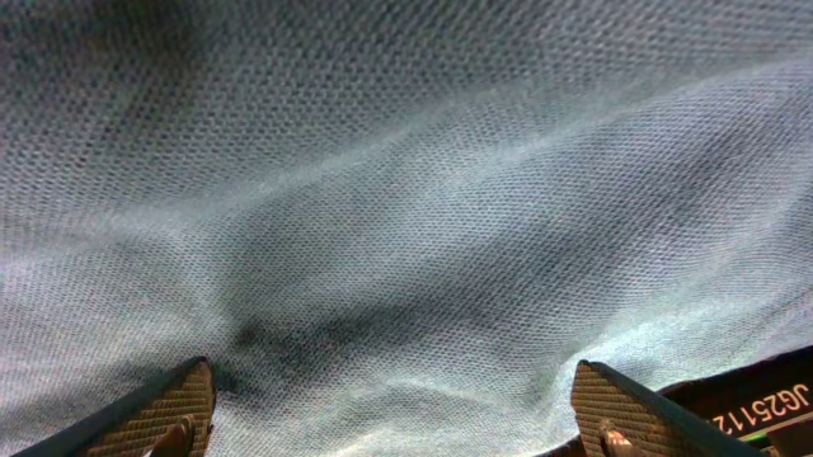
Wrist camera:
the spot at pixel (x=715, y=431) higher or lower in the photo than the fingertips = lower
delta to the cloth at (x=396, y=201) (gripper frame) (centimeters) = 0.1 left, 4.2 up, 0.5 forward
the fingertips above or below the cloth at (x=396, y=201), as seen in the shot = below
